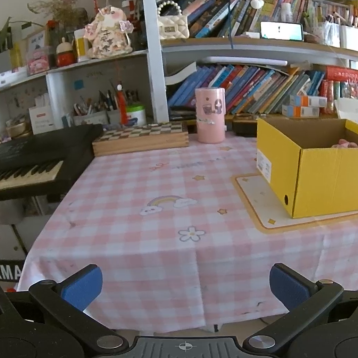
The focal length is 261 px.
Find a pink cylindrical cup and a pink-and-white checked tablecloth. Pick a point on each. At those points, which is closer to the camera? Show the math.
Pink cylindrical cup: pixel (209, 114), depth ≈ 71.7 cm
Pink-and-white checked tablecloth: pixel (134, 207), depth ≈ 46.8 cm
Compare the depths: 46.8 < 71.7
Answer: pink-and-white checked tablecloth
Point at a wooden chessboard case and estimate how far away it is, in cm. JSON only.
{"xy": [140, 137], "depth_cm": 72.7}
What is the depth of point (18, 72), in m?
0.790
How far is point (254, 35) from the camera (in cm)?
74.3
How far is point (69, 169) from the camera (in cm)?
63.8
